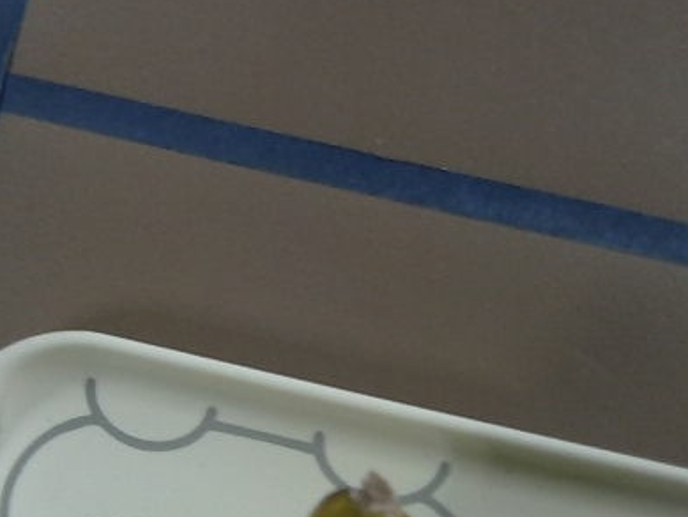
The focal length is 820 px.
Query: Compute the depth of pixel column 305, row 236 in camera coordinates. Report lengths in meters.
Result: approximately 0.194 m
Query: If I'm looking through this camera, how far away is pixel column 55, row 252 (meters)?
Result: approximately 0.194 m
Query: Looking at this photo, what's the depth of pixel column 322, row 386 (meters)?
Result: approximately 0.185 m
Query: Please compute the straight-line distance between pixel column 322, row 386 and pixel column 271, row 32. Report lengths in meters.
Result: approximately 0.085 m
